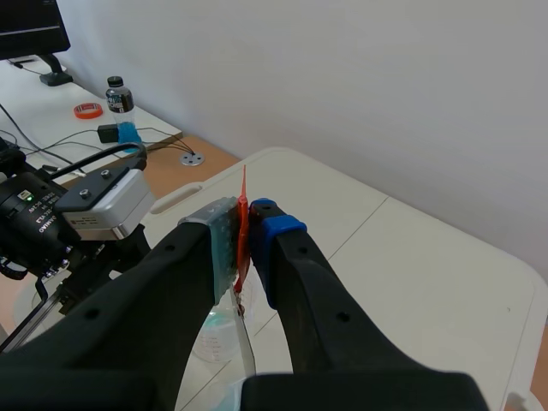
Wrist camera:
distance from camera to the point at <215, 181>, in centimeters? Tell me briefly. I'd estimate 62.3 cm.
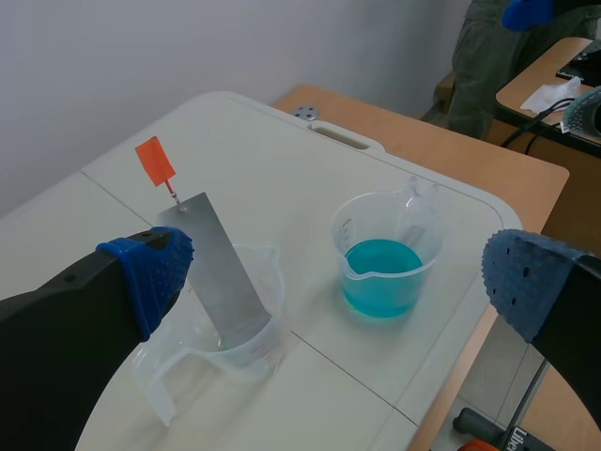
distance from camera to the point at <36, 178>, in centimeters? Tell me briefly. I'd estimate 62.3 cm.
